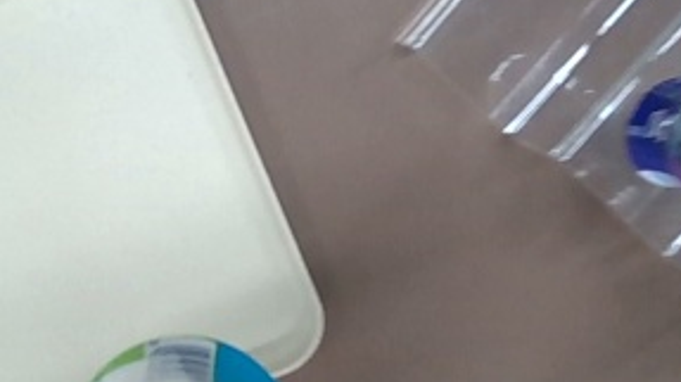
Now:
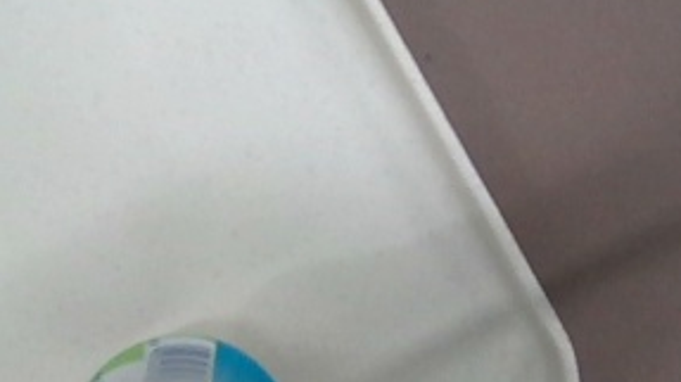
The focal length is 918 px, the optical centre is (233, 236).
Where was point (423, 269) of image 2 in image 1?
[263, 265]
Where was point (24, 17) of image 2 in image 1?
[101, 130]
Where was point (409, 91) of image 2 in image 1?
[266, 187]
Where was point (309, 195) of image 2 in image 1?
[217, 226]
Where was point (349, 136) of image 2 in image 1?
[238, 203]
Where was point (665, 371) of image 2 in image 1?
[365, 324]
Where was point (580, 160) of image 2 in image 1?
[338, 227]
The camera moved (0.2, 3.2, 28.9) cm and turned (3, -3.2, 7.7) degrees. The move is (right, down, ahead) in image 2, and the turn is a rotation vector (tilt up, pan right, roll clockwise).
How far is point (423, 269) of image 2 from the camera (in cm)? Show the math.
Same point in image 1: (263, 265)
Lens distortion: small
Without the rotation = (263, 265) rotated by (-3, 3.2, -7.7) degrees = (321, 306)
Shift in x = 321 - 423 = -102 px
Pixels from centre = 321 - 233 = 88 px
Depth = (focal length * move right - pixels from centre * move ahead) / shift = (918 * 0.2 - 88 * 28.9) / (-102) = (183.6 - 2543.2) / (-102) = -2359.6 / (-102) = 23.1 cm
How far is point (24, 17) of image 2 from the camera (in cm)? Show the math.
Same point in image 1: (101, 130)
Lens distortion: small
Without the rotation = (101, 130) rotated by (-3, 3.2, -7.7) degrees = (144, 194)
Shift in y = 194 - 17 = 177 px
Pixels from centre = 194 - 236 = -42 px
Depth = (focal length * move down - pixels from centre * move ahead) / shift = (918 * 3.2 - (-42) * 28.9) / 177 = (2937.6 - (-1213.8)) / 177 = 4151.4 / 177 = 23.5 cm
